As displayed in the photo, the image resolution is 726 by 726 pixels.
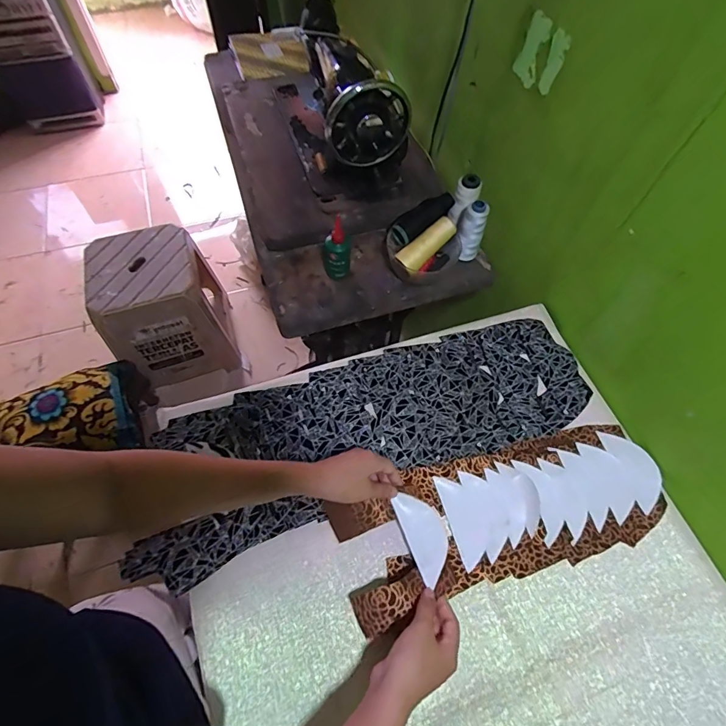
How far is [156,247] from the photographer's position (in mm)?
1199

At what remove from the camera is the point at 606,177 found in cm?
52.9

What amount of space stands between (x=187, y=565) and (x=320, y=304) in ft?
1.346

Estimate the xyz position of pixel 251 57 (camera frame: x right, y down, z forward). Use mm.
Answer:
(-285, -785, 1061)

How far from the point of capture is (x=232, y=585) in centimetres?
51.9

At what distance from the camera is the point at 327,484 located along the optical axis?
1.516 feet

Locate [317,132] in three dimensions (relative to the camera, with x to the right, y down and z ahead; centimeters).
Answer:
(-9.5, -48.8, 88.1)

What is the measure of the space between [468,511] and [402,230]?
17.16 inches

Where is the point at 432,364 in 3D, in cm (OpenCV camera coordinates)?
(10.4, 0.0, 64.1)

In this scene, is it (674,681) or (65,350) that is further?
(65,350)

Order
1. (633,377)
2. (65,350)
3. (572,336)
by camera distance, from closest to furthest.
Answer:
(633,377) → (572,336) → (65,350)

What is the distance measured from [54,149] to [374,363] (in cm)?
226.0

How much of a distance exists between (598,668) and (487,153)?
2.574 feet

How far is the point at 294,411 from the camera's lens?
1.968ft

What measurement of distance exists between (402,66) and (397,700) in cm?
115.8

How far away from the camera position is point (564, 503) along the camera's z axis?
1.849ft

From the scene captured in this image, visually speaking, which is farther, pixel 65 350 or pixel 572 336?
pixel 65 350

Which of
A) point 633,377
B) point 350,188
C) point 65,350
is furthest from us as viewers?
point 65,350

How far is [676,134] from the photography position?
0.429 meters

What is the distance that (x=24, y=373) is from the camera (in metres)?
1.400

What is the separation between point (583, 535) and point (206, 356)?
1142 millimetres

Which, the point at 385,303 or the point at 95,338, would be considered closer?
the point at 385,303

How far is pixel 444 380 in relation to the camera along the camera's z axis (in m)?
0.633
